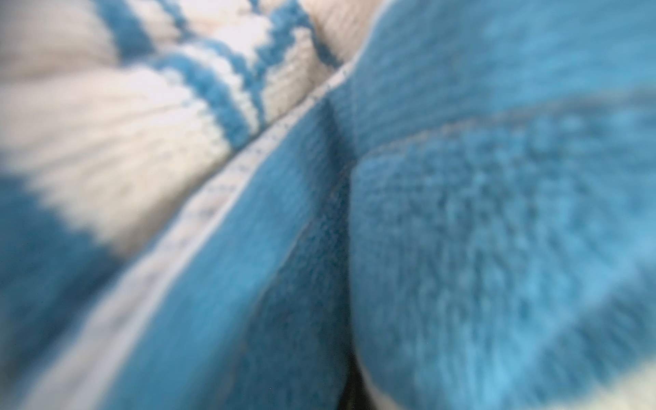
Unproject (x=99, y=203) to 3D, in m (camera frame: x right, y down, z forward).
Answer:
(-0.050, -0.002, 0.047)

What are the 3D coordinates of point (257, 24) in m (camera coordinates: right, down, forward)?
(-0.022, -0.047, 0.061)

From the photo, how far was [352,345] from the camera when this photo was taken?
0.267 ft

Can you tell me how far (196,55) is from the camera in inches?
2.09

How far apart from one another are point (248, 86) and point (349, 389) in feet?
0.30

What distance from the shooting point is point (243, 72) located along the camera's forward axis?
0.06 meters

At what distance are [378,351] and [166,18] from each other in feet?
0.30

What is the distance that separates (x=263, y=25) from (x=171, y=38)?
0.02 meters

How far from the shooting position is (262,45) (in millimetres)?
62

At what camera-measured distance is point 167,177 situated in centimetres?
5.2

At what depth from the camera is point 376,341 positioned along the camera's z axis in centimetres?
6.6

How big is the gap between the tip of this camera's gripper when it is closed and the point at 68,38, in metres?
0.11

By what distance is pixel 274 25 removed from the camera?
6.3 centimetres

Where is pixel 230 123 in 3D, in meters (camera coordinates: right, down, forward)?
(-0.028, -0.022, 0.059)

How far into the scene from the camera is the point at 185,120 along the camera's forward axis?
53 mm

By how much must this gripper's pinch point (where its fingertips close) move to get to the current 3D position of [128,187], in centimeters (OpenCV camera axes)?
(-4.6, -5.6, -4.6)

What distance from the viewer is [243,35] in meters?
0.06

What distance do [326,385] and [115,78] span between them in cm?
9.2
